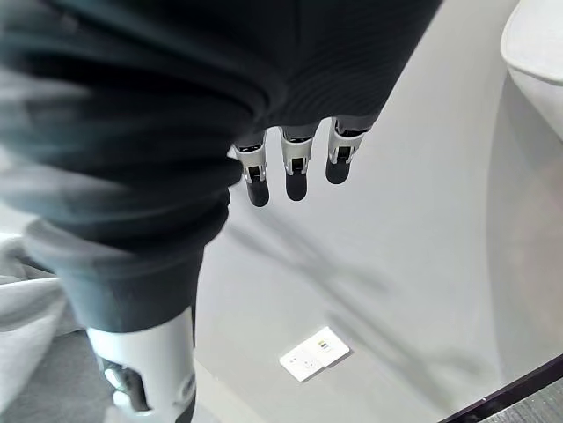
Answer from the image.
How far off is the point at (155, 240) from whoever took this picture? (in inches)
About 2.7 in from the camera.

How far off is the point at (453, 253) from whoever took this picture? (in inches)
About 22.9 in from the camera.

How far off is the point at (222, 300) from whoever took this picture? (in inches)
About 28.7 in from the camera.

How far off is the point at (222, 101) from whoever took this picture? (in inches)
About 2.4 in from the camera.

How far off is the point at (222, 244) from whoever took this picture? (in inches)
About 26.1 in from the camera.

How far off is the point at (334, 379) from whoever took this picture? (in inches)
About 29.6 in from the camera.

